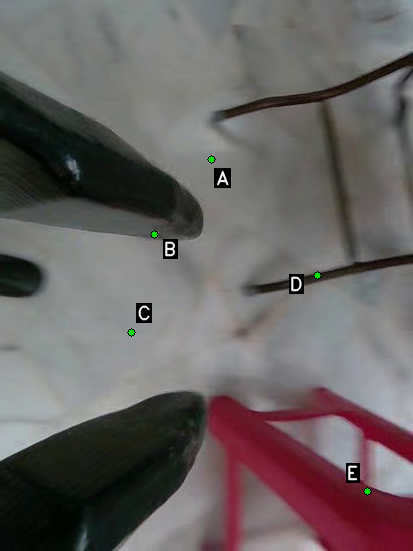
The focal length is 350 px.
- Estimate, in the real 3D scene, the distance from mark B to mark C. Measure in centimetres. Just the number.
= 68.6
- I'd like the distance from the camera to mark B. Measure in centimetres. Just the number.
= 9.2
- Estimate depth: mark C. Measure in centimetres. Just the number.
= 74.6
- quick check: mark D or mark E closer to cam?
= mark E
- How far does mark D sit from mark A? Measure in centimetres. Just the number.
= 37.7
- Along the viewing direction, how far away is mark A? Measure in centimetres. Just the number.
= 84.0
